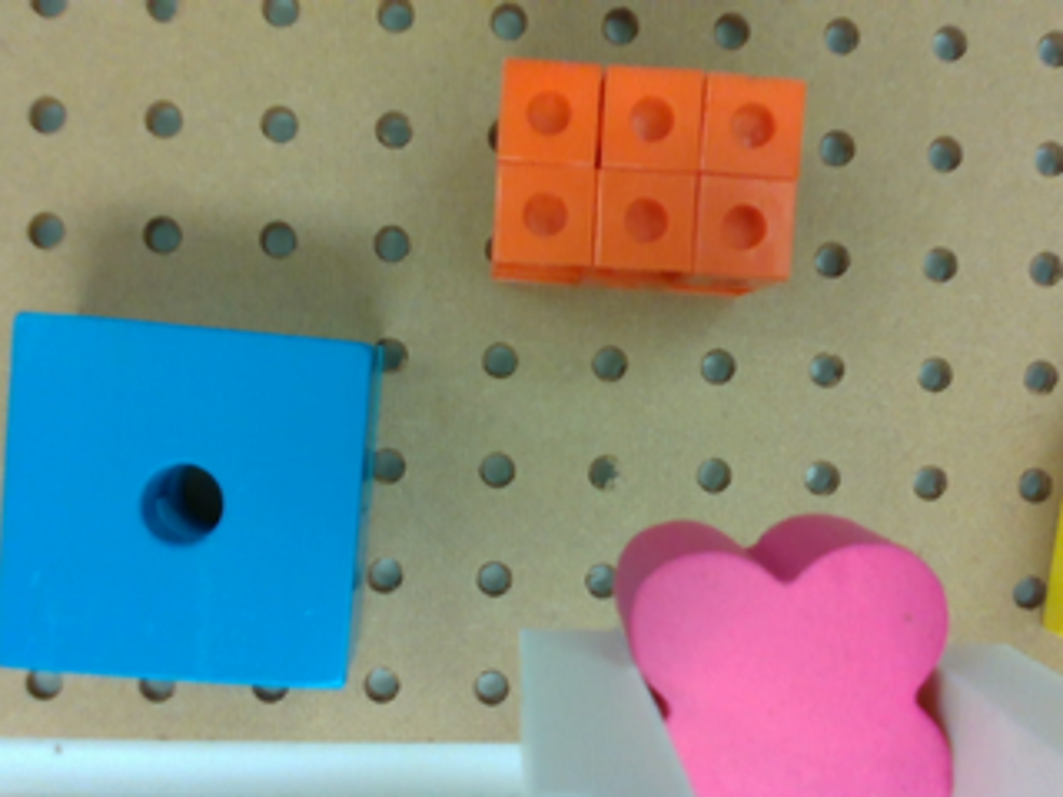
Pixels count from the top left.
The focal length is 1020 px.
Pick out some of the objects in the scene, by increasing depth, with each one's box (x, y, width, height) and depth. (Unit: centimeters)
orange cube block: [492, 163, 106, 116]; 19.3 cm
orange cube block: [595, 169, 103, 103]; 19.4 cm
orange cube block: [498, 60, 103, 106]; 19.4 cm
orange cube block: [601, 66, 103, 107]; 19.5 cm
orange cube block: [691, 176, 106, 116]; 19.5 cm
orange cube block: [701, 73, 103, 106]; 19.5 cm
orange cube block: [581, 269, 107, 20]; 20.9 cm
orange cube block: [492, 262, 93, 24]; 21.0 cm
orange cube block: [668, 276, 86, 23]; 21.3 cm
blue block with hole: [0, 315, 379, 372]; 21.8 cm

